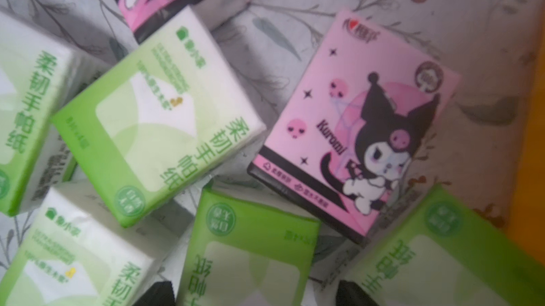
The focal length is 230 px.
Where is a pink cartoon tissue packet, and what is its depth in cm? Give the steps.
Location: (373, 92)
Endpoints: (294, 92), (411, 159)
Span in pixels = √((411 − 294)² + (159 − 92)²) = 135 px
Real span ≈ 5.1 cm
Depth = focal length × real span ÷ span in pixels = 230 × 5.1 ÷ 135 = 8.7 cm
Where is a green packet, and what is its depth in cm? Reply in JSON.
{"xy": [83, 262], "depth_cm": 9.5}
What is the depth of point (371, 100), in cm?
8.6
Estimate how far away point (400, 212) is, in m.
0.111
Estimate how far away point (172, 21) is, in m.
0.088
